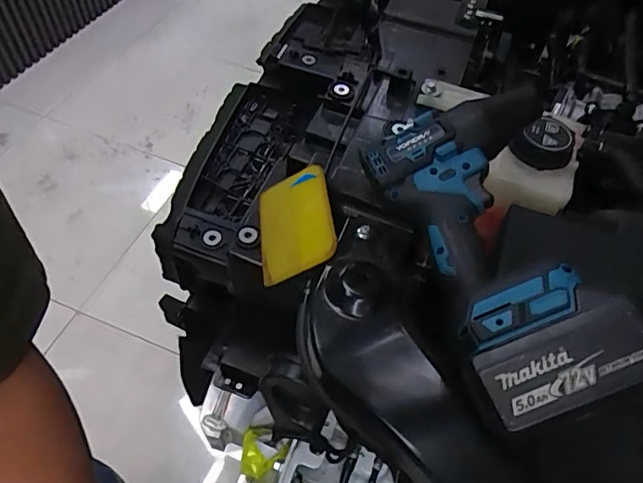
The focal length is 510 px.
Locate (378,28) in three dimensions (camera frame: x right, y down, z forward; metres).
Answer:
(0.080, -0.297, 0.709)

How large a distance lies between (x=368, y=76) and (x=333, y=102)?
66mm

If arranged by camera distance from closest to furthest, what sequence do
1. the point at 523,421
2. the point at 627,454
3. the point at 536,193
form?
the point at 523,421 < the point at 627,454 < the point at 536,193

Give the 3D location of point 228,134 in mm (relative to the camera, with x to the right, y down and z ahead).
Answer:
(-127, -145, 689)

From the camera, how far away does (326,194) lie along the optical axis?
48.2 centimetres

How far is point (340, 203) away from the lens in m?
0.476

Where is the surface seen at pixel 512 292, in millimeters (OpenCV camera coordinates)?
(122, 33, 324)

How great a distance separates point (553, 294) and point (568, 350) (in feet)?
0.115

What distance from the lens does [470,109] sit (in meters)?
0.408

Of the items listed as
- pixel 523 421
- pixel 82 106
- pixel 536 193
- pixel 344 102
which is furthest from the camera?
pixel 82 106

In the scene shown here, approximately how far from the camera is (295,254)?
45.0 centimetres

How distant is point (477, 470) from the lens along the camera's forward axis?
31.7cm

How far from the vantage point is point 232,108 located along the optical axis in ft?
2.353

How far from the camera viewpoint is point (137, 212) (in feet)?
5.520

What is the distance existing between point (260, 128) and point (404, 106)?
0.228 m

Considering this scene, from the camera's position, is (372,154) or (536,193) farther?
(536,193)

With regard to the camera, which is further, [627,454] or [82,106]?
[82,106]

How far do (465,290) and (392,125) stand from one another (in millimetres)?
252

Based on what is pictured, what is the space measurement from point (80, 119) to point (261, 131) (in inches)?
61.85

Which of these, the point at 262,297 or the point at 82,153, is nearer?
the point at 262,297

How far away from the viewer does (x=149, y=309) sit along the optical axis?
141.8 cm

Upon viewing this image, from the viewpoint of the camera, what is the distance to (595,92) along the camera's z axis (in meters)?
0.688

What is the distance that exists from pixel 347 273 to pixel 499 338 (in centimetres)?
14.7
